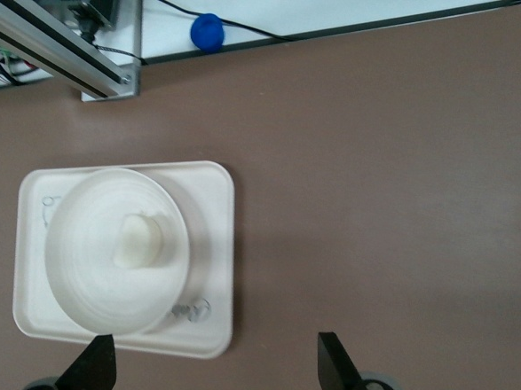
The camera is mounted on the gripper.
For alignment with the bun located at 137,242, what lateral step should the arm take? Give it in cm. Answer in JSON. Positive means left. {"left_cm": 10.7}
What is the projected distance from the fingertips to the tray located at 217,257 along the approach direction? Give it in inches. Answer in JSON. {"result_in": 8.8}
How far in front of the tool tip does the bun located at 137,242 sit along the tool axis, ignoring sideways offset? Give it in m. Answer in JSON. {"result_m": 0.243}
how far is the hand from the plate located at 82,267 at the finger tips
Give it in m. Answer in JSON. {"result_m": 0.332}
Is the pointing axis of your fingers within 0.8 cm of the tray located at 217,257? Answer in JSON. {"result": false}
